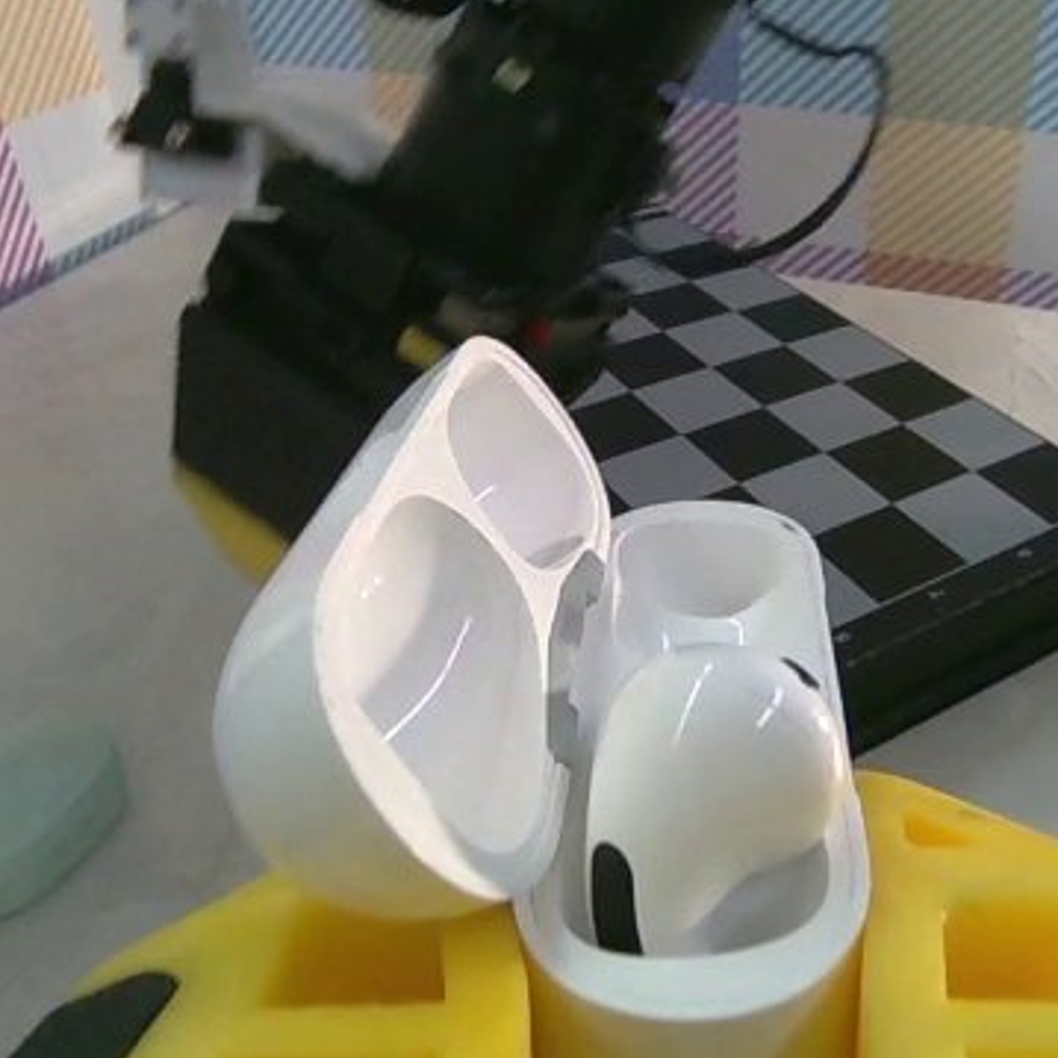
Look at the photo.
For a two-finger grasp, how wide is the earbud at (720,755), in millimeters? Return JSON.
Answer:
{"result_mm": 15}
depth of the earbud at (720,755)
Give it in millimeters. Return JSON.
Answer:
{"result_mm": 67}
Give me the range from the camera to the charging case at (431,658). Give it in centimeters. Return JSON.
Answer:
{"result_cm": 7.2}
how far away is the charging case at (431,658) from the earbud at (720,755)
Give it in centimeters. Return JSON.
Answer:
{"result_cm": 1.9}
